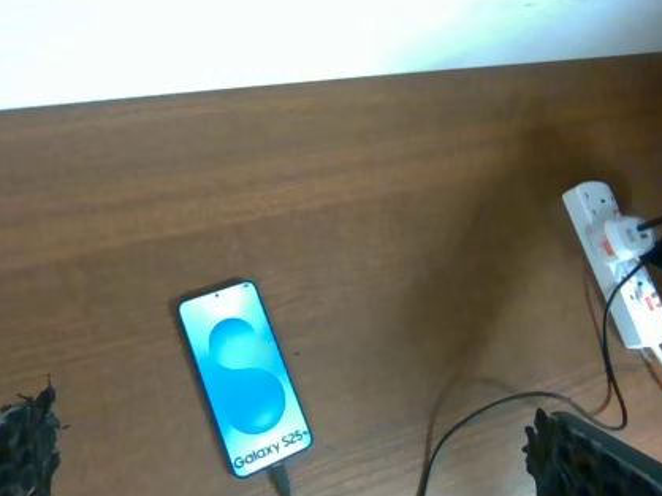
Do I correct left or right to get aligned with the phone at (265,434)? left
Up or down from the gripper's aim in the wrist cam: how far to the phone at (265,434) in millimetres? down: 261
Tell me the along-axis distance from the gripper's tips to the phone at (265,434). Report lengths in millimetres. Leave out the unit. 256
